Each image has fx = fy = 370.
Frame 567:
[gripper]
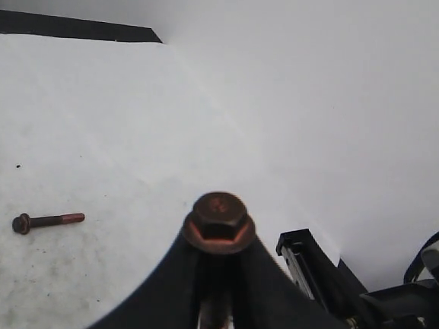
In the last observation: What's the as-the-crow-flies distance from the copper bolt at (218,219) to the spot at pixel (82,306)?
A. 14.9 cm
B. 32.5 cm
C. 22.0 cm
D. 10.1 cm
B.
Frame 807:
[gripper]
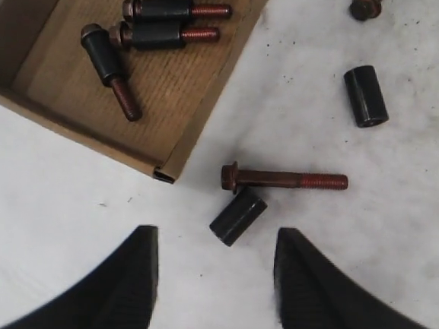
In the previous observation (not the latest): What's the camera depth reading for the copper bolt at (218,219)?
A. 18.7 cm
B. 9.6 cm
B.
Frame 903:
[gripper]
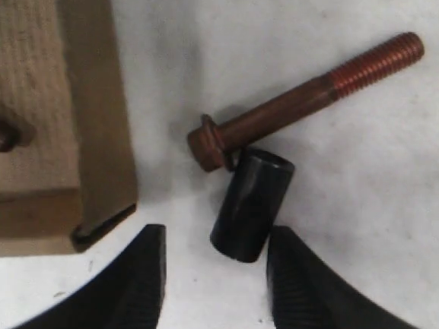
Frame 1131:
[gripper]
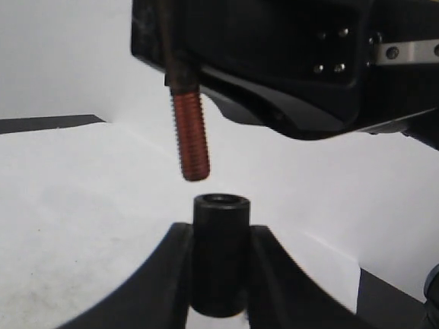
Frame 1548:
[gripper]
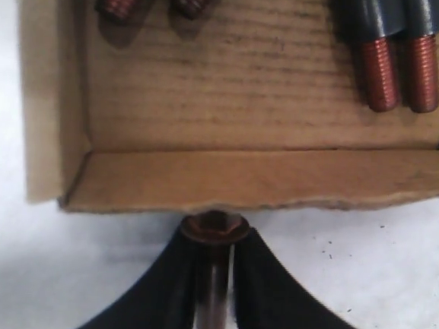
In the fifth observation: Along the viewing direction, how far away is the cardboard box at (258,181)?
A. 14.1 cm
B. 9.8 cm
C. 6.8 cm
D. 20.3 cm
B.
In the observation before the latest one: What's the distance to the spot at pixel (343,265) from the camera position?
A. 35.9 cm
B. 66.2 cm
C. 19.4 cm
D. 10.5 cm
B.
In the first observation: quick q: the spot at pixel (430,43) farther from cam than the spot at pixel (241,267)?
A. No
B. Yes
B.
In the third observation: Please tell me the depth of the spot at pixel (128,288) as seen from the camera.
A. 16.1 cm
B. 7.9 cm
B.
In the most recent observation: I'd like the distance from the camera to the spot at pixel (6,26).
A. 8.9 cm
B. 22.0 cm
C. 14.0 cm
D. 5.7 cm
A.
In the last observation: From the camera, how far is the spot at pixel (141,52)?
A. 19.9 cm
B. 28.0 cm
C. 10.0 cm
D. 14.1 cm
C.
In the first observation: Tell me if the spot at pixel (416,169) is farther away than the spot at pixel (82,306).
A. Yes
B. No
A.
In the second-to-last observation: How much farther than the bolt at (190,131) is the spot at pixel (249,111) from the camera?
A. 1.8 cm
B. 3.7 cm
B.
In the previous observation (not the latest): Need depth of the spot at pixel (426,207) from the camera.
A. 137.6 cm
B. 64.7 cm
B.
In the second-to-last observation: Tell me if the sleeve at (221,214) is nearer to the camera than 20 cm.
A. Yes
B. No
A.
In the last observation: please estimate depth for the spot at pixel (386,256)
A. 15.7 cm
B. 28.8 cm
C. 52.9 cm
A.
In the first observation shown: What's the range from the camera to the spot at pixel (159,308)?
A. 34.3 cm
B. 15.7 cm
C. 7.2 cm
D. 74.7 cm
C.
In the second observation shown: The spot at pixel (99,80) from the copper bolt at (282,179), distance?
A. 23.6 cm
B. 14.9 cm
B.
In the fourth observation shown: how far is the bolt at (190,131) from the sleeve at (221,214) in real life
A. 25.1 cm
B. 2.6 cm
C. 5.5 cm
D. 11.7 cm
B.
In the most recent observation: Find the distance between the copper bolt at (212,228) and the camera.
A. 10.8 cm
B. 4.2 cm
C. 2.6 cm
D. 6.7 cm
A.
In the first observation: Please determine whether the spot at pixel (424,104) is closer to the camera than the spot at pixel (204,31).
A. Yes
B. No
A.
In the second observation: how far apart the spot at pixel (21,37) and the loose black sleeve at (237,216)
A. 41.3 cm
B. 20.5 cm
B.
